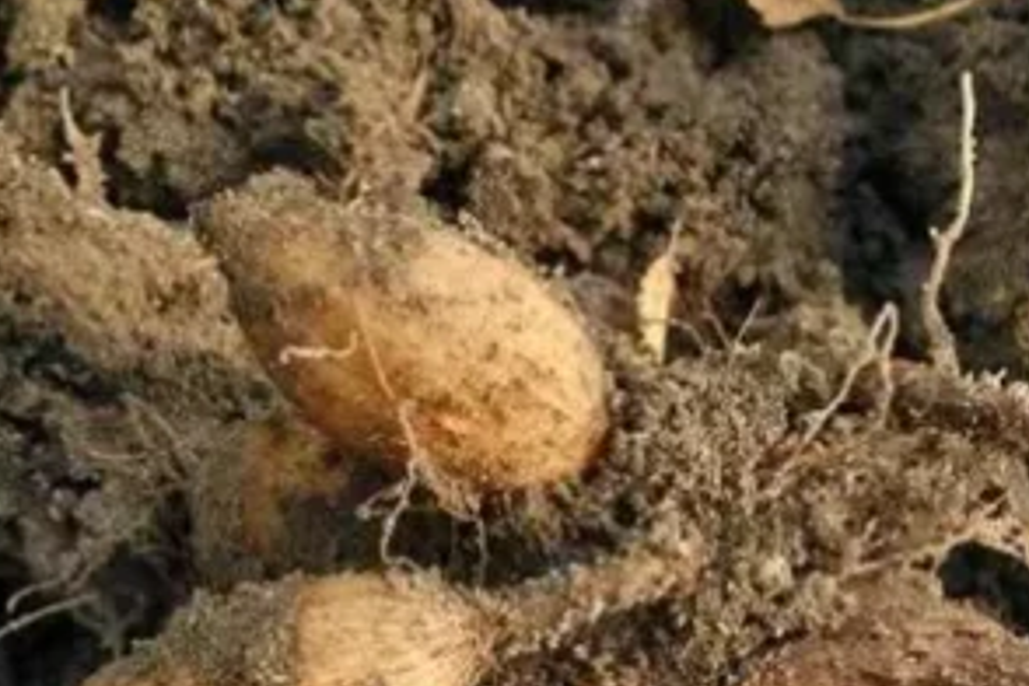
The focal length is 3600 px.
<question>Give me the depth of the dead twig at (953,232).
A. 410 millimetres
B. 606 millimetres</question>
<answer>A. 410 millimetres</answer>
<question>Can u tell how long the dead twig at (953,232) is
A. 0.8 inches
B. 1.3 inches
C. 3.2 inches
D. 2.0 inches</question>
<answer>B. 1.3 inches</answer>
